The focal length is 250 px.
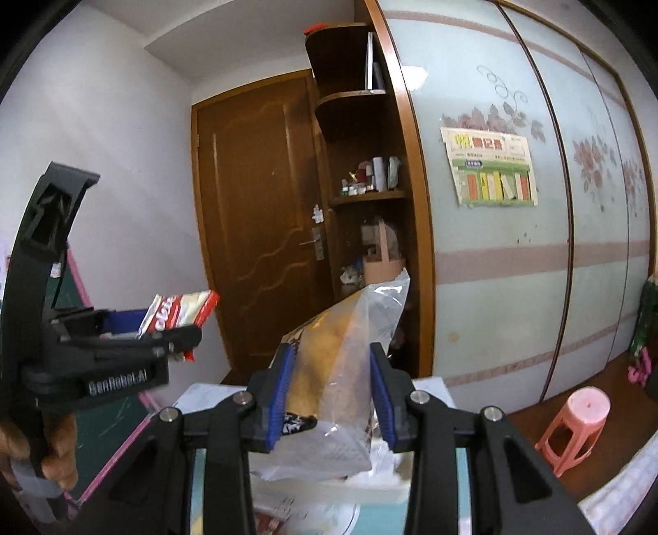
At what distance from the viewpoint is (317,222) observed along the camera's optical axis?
1.458 m

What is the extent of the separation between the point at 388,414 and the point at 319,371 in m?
0.043

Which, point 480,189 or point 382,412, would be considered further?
point 480,189

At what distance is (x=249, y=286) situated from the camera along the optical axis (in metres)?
1.603

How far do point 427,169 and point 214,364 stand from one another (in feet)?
5.548

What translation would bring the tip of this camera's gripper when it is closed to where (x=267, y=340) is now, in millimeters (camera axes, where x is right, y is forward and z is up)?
(-434, 1560, -365)

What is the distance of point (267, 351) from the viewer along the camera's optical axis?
1.710 m

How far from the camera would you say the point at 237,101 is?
129.0cm

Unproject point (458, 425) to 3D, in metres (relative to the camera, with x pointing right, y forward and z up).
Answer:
(0.042, 0.065, -0.046)

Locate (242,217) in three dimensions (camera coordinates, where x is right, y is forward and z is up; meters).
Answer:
(-0.557, 1.494, 0.421)

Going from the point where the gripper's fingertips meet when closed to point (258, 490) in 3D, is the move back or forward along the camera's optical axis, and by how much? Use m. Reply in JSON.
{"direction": "forward", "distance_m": 0.156}

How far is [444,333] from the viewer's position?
88.6 centimetres

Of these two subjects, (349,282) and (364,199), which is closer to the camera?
(364,199)

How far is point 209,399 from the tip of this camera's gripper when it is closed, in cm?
56.8

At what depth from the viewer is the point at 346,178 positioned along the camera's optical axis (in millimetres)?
1348

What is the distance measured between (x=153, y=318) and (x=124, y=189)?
118.7cm

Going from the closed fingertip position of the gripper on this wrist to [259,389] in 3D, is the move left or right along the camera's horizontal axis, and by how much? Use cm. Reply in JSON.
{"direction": "left", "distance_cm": 2.7}

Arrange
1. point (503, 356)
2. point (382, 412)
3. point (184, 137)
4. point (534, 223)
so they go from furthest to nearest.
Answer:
point (184, 137), point (503, 356), point (534, 223), point (382, 412)

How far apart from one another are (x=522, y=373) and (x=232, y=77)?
2528 millimetres

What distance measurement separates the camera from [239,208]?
58.26 inches

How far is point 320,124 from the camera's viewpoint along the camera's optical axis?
1.005 m

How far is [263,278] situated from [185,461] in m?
1.576

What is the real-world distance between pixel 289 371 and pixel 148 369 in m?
0.073

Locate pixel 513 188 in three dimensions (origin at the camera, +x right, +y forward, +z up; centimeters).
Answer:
(69.9, 72.0, 36.2)

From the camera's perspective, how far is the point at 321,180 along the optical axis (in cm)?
138.1

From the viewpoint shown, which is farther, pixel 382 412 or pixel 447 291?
pixel 447 291

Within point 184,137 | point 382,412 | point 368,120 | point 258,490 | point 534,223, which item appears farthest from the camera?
point 184,137
